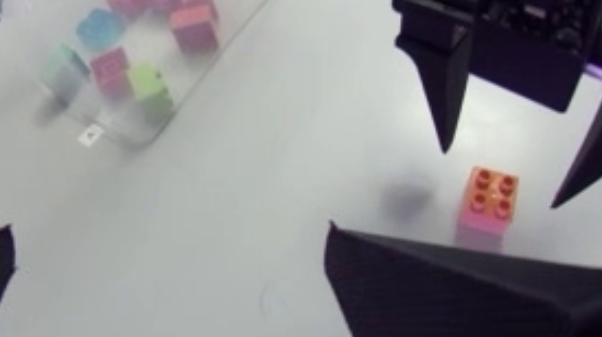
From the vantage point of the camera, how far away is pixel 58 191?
0.338m

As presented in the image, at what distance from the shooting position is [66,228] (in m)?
0.321

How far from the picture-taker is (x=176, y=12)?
0.305 m

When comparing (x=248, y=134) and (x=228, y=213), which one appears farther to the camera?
(x=248, y=134)

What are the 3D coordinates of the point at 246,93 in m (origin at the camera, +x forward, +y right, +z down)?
(0.367, -0.040, -0.056)

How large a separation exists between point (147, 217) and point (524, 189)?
0.828ft

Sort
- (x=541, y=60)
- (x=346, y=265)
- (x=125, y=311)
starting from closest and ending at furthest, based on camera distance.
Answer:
(x=346, y=265) → (x=541, y=60) → (x=125, y=311)

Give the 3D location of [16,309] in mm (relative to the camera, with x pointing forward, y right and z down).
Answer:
(291, -188, 104)

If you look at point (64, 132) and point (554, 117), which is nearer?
point (554, 117)

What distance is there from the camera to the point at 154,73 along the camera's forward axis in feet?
1.037

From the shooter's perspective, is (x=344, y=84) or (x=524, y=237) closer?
(x=524, y=237)

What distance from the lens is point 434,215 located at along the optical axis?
30.6cm

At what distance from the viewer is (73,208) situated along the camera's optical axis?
0.329 meters

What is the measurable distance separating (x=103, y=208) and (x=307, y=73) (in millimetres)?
180

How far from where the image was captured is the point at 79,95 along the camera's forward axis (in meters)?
0.307

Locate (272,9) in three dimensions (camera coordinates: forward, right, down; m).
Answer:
(0.409, -0.021, -0.134)

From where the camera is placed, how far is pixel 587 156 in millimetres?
218

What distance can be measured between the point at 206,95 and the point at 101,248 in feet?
0.458

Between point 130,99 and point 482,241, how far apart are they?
9.61 inches

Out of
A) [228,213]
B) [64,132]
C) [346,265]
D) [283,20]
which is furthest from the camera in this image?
[283,20]

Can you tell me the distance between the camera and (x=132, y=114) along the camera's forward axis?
32.0 centimetres

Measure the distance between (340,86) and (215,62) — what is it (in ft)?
0.338
